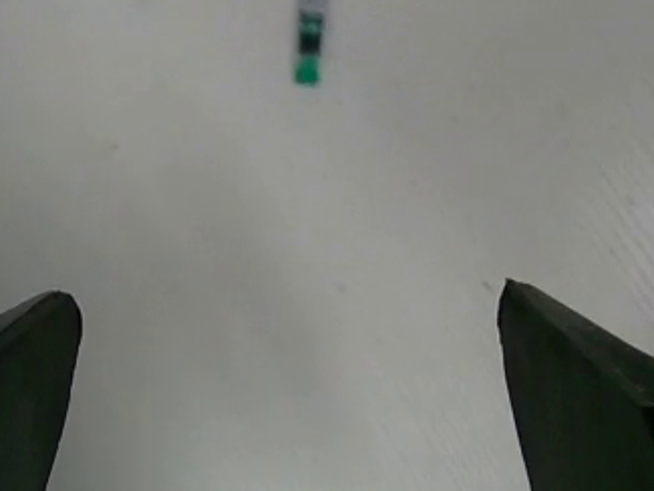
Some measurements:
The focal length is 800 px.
Q1. Report the point-to-point distance between pixel (x=236, y=81) and pixel (x=638, y=485). Give it in meters. No need to be exact.
A1. 0.26

Q2. I need to know: is pixel (x=638, y=485) over 0.04 m from the camera?
A2. Yes.

Q3. Pixel (x=439, y=83) — depth in meters? No need to be exact.
A3. 0.31

Q4. Guess how far pixel (x=236, y=81) is from the lens. Give it in meters. No need to be exact.
A4. 0.32

Q5. What's the depth of pixel (x=244, y=1) in this frame in meters? No need to be exact.
A5. 0.32

Q6. I want to know how far pixel (x=180, y=123) is from the camera. Give it in meters. No need to be exact.
A6. 0.33

Q7. what is distance of pixel (x=471, y=403) to the camera
Give it in meters. No need to be exact.
A7. 0.31

